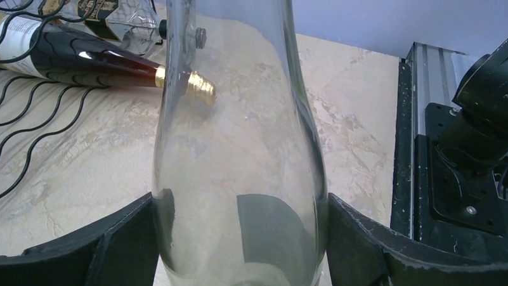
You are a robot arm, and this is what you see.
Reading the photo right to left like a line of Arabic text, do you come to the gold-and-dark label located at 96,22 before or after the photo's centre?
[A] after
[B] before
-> A
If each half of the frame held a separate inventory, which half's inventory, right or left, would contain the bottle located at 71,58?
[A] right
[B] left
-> B
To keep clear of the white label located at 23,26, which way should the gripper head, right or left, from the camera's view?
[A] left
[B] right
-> B
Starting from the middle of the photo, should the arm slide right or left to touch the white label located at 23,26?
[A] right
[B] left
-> B
